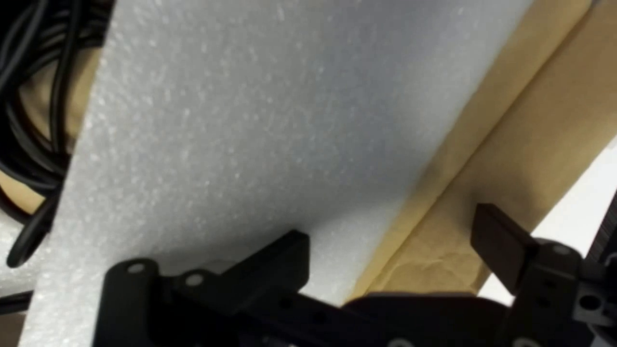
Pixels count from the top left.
> Which is more close to camera, the point at [368, 257] or the point at [558, 190]?
[A] the point at [368, 257]
[B] the point at [558, 190]
[B] the point at [558, 190]
> How far back from the point at [232, 206] is the point at [497, 131] along the optical axis?
[A] 0.019 m
[B] 0.011 m
[C] 0.035 m
[D] 0.006 m
[C] 0.035 m
> distance camera the brown cardboard seen at [520, 144]
[A] 0.300 m
[B] 0.152 m
[C] 0.077 m
[B] 0.152 m
> Report the point-to-point distance between the point at [497, 131] and the brown cardboard seen at [520, 144]. Give it in m.
0.011 m
> What's the depth to the point at [36, 153]?
[A] 0.140 m
[B] 0.221 m
[A] 0.140 m
